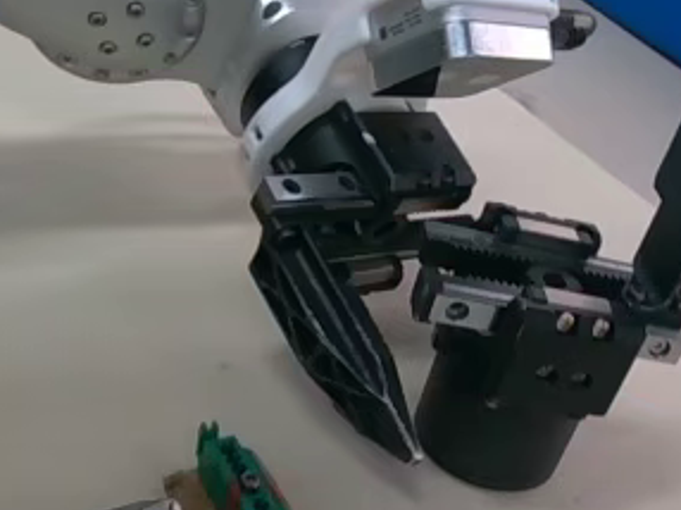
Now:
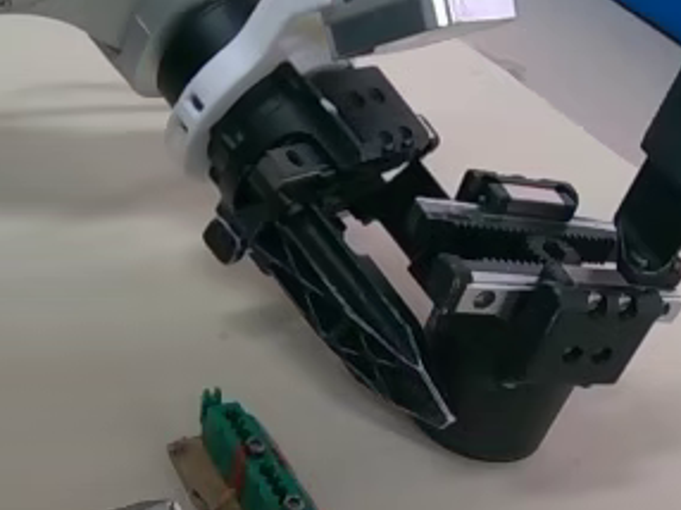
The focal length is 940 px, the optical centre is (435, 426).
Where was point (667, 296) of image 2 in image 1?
[670, 335]
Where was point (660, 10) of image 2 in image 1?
[672, 41]
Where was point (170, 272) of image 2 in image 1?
[172, 303]
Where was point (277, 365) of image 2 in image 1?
[276, 398]
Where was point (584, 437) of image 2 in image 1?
[587, 474]
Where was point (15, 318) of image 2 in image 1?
[15, 347]
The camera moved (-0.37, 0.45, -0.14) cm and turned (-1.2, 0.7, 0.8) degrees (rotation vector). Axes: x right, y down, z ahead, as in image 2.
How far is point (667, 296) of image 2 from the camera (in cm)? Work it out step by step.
Match in image 1: (670, 335)
Lens distortion: small
With the camera's turn undone = (670, 335) rotated by (1.2, -0.7, -0.8) degrees = (657, 312)
Shift in y = 312 - 296 = 16 px
Pixels from centre = 312 - 426 = -114 px
Depth = (focal length * move down - pixels from centre * move ahead) / shift = (940 * 0.45 - (-114) * (-0.14)) / 16 = (423 - 15.96) / 16 = 407.04 / 16 = 25.4 cm
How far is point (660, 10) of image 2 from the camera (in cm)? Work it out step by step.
Match in image 1: (672, 41)
Lens distortion: small
With the camera's turn undone = (672, 41) rotated by (1.2, -0.7, -0.8) degrees = (656, 16)
Shift in y = 16 - 10 = 6 px, too small to triangulate
Depth by eye: about 67.1 cm
